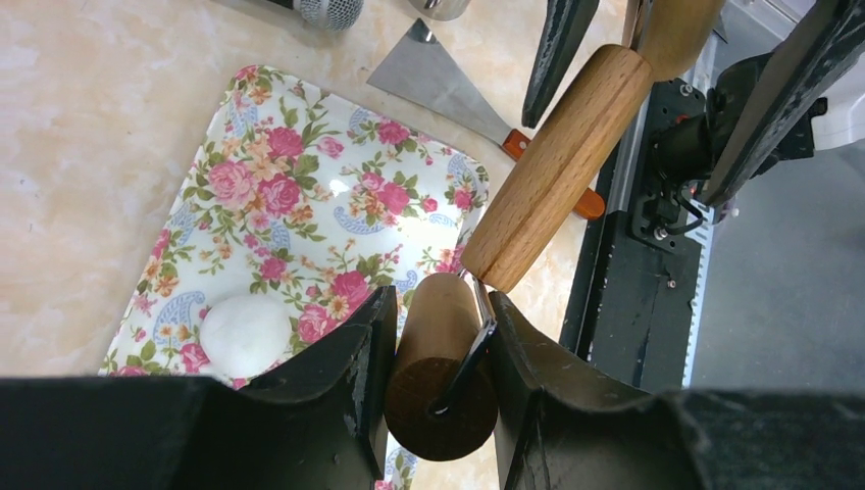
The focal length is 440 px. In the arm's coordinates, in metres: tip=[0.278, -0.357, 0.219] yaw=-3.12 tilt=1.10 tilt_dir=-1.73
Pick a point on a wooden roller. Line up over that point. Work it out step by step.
Wooden roller: at (443, 322)
Where the gripper would land: (439, 302)
Offset right in the picture ≈ -0.007 m
Offset up in the picture ≈ -0.007 m
Picture right, in the arm's axes = (cos(yaw), sin(yaw)) = (cos(-3.12), sin(-3.12)) = (-1.000, -0.022)
Picture up, in the arm's axes = (-sin(yaw), cos(yaw)) = (0.022, -1.000)
Move = offset right × picture right + offset up × picture up = -0.007 × (-1.000, -0.022) + (-0.007) × (0.022, -1.000) = (0.007, 0.007) m
Goal = tip + move = (0.278, -0.357) + (0.007, 0.007) = (0.285, -0.350) m
Distance to move = √(0.007² + 0.007²) = 0.010 m
Already lined up (within 0.02 m)? 0.010 < 0.02, so yes
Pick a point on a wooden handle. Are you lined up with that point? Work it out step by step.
Wooden handle: at (568, 150)
Where the gripper would land: (439, 302)
Offset right in the picture ≈ 0.035 m
Offset up in the picture ≈ 0.048 m
Picture right, in the arm's axes = (cos(yaw), sin(yaw)) = (cos(-3.12), sin(-3.12)) = (-1.000, -0.022)
Picture up, in the arm's axes = (-sin(yaw), cos(yaw)) = (0.022, -1.000)
Move = offset right × picture right + offset up × picture up = 0.035 × (-1.000, -0.022) + 0.048 × (0.022, -1.000) = (-0.034, -0.049) m
Goal = tip + move = (0.278, -0.357) + (-0.034, -0.049) = (0.244, -0.406) m
Distance to move = √((-0.034)² + (-0.049)²) = 0.060 m
Lined up (within 0.02 m)? 0.060 ≥ 0.02, so no
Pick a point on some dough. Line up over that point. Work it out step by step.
Dough: at (244, 332)
Where the gripper would land: (439, 302)
Offset right in the picture ≈ -0.073 m
Offset up in the picture ≈ -0.010 m
Picture right, in the arm's axes = (cos(yaw), sin(yaw)) = (cos(-3.12), sin(-3.12)) = (-1.000, -0.022)
Picture up, in the arm's axes = (-sin(yaw), cos(yaw)) = (0.022, -1.000)
Move = offset right × picture right + offset up × picture up = -0.073 × (-1.000, -0.022) + (-0.010) × (0.022, -1.000) = (0.073, 0.012) m
Goal = tip + move = (0.278, -0.357) + (0.073, 0.012) = (0.351, -0.345) m
Distance to move = √(0.073² + 0.012²) = 0.074 m
Already lined up (within 0.02 m)? 0.074 ≥ 0.02, so no
